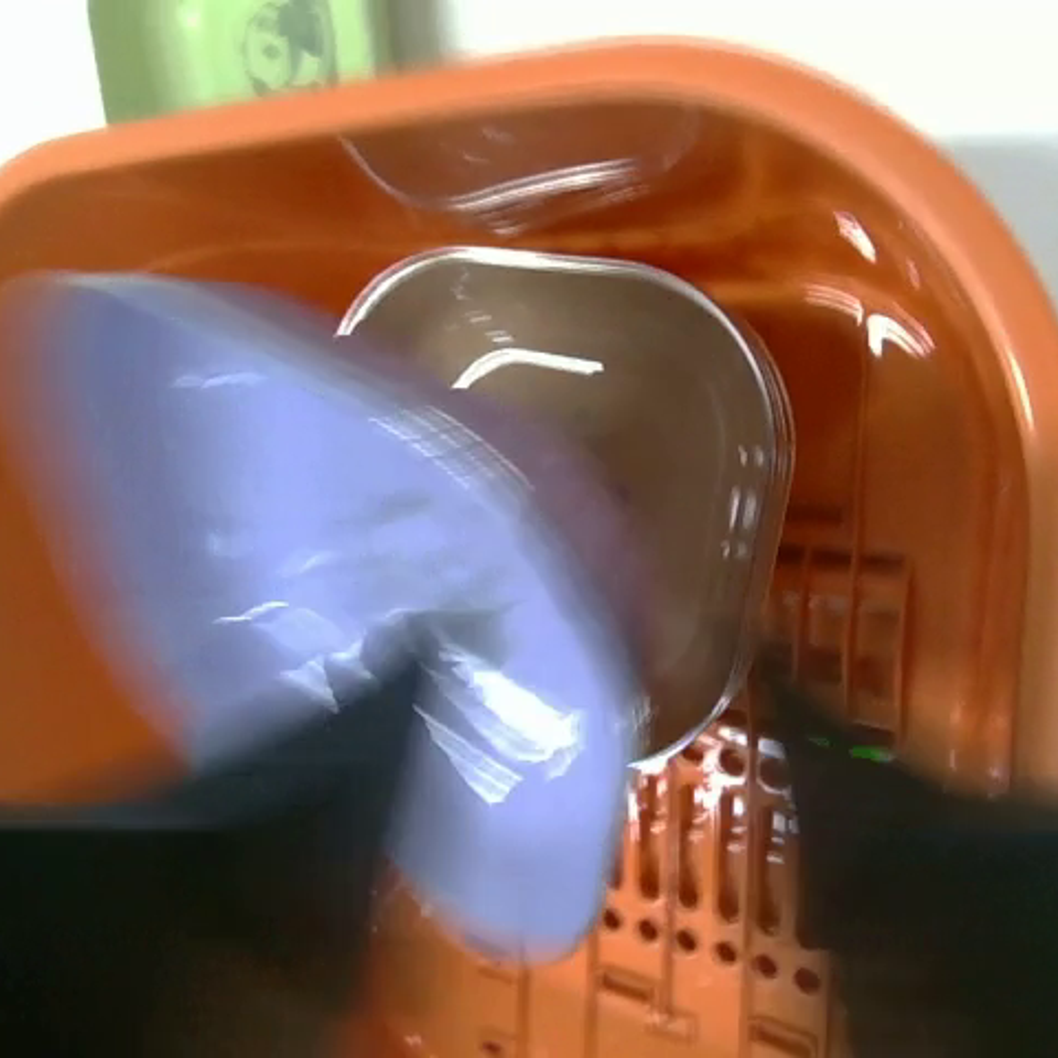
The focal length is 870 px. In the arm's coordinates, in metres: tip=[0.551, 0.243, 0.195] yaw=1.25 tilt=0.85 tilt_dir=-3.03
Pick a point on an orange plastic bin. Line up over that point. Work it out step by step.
Orange plastic bin: at (931, 578)
Spot straight below the gripper: (748, 560)
Gap right in the picture ≈ 0.040 m
Gap up in the picture ≈ -0.011 m
Picture right, in the arm's axes = (cos(yaw), sin(yaw)) = (cos(1.25), sin(1.25)) = (0.315, 0.949)
Picture up, in the arm's axes = (-sin(yaw), cos(yaw)) = (-0.949, 0.315)
Move = gap right * picture right + gap up * picture up = 0.040 * (0.315, 0.949) + (-0.011) * (-0.949, 0.315) = (0.023, 0.034) m
Goal = tip + move = (0.551, 0.243) + (0.023, 0.034) = (0.574, 0.277) m
Length of the move = sqrt(0.023^2 + 0.034^2) = 0.041 m
Lined up before the move (within 0.02 m)? 0.041 >= 0.02, so no
